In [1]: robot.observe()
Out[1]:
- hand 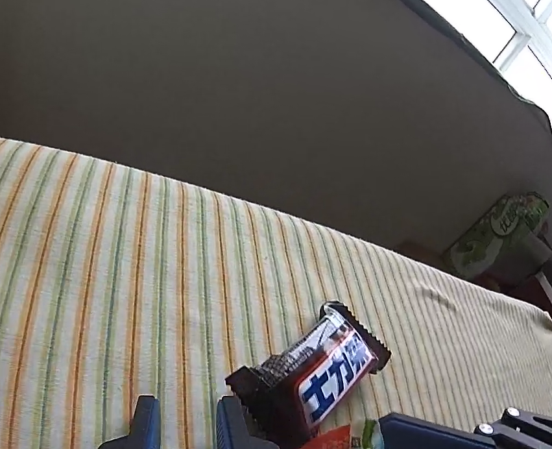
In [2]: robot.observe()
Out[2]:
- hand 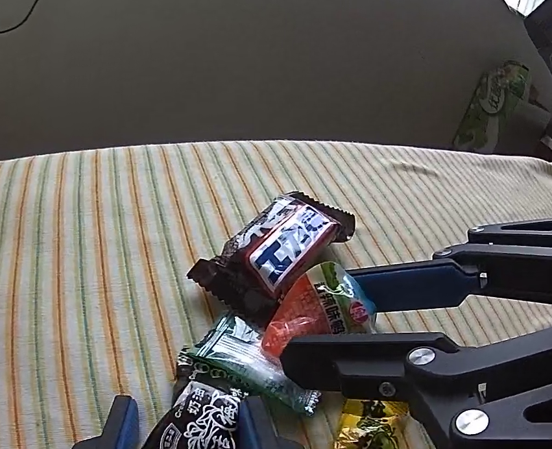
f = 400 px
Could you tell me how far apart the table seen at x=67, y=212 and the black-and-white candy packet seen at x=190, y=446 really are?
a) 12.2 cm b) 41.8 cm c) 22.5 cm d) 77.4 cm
a
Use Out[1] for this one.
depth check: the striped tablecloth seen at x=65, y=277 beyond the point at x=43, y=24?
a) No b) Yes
a
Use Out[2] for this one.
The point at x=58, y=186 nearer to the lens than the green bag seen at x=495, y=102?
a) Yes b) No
a
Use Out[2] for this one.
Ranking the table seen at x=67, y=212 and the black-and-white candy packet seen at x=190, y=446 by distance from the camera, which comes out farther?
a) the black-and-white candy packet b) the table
b
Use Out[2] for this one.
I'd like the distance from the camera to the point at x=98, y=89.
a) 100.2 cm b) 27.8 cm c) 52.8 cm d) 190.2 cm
c
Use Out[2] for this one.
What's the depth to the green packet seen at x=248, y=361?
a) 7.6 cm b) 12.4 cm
b
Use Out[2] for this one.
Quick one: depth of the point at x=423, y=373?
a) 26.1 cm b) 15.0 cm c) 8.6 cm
c
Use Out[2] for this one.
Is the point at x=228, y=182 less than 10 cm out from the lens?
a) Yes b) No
b
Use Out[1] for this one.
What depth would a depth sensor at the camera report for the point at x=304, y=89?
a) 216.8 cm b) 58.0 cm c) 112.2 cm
b
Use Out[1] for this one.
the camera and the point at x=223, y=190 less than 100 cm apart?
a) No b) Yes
b
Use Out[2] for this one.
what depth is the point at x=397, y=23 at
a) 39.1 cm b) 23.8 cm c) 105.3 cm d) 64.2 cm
d
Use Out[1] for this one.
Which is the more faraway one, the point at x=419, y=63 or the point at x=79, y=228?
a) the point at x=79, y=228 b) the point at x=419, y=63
b
